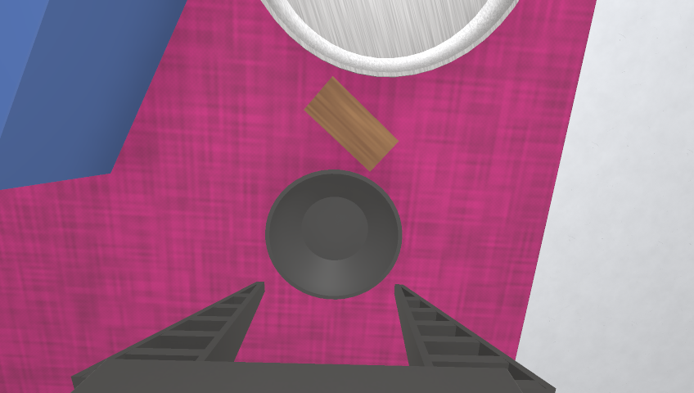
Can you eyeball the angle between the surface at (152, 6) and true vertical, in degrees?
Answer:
roughly 0 deg
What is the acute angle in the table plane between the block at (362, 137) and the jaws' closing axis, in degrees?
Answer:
roughly 42 deg
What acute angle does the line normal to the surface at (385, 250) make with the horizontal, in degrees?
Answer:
roughly 46 deg
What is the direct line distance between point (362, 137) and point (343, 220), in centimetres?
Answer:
roughly 6.7 cm
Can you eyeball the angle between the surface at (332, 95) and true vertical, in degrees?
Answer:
roughly 90 deg
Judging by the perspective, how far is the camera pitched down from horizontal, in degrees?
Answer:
roughly 78 deg
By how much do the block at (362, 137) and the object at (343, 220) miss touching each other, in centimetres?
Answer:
roughly 0.5 cm
